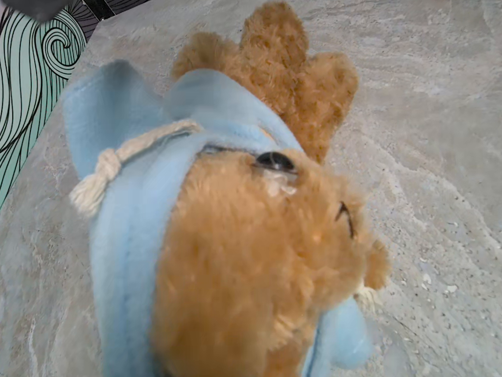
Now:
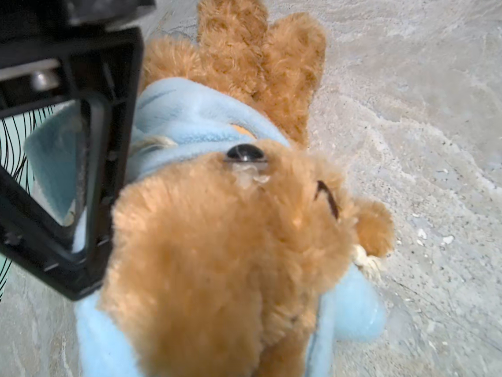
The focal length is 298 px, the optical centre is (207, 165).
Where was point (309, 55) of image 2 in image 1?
[341, 93]
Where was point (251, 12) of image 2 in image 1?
[295, 40]
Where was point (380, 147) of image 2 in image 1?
[395, 191]
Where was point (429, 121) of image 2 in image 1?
[445, 176]
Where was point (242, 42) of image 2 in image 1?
[281, 64]
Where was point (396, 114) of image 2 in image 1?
[414, 163]
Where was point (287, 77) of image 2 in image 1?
[317, 107]
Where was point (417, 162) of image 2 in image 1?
[430, 211]
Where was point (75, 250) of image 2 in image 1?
moved
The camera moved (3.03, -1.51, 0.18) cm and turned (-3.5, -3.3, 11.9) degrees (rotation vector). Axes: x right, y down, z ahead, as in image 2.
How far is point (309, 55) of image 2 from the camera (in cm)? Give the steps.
In image 1: (341, 93)
Lens distortion: small, but non-square pixels can throw off triangulation
Depth ≈ 24.2 cm
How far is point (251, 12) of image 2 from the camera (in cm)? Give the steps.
In image 1: (295, 40)
Lens distortion: small, but non-square pixels can throw off triangulation
Depth ≈ 23.8 cm
